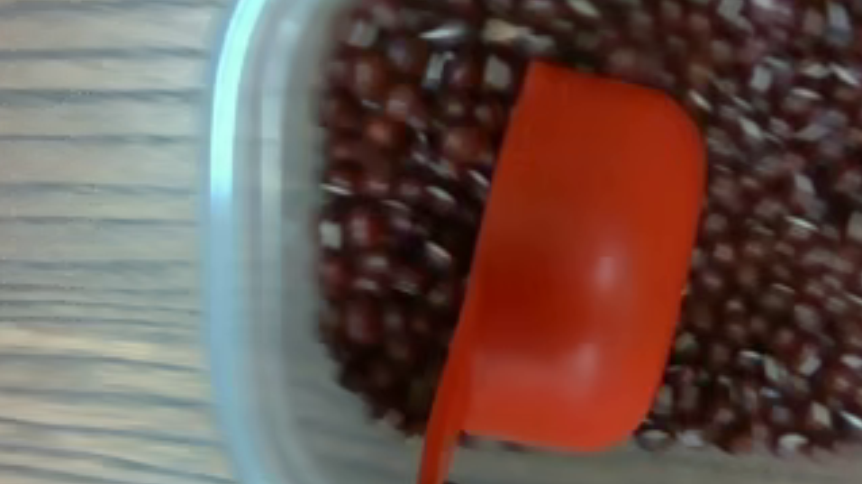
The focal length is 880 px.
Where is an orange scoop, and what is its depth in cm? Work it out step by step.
Position in the image: (571, 260)
Endpoints: (469, 297), (668, 349)
Size in pixels = √((668 - 469)² + (349 - 297)²) = 206 px
Real size ≈ 3.6 cm
Distance from the camera = focal length · real size / size in pixels = 880 · 3.6 / 206 = 15.4 cm
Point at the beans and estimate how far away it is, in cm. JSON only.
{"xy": [855, 231], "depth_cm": 16.8}
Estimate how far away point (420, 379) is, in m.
0.175
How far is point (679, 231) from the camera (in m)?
0.148
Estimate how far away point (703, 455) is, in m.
0.210
